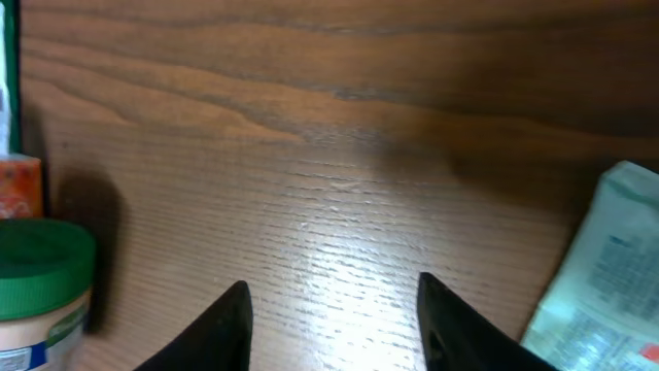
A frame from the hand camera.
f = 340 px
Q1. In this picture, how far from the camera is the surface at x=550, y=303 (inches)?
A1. Maybe 4.8 in.

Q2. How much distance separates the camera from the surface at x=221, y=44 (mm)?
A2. It's roughly 159 mm from the lens.

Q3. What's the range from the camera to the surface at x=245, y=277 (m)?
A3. The surface at x=245, y=277 sits about 0.174 m away.

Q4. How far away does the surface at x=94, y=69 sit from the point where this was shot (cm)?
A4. Maybe 19.0 cm.

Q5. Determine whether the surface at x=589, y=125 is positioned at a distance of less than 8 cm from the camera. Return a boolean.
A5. False

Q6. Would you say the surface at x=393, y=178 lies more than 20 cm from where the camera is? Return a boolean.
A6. False

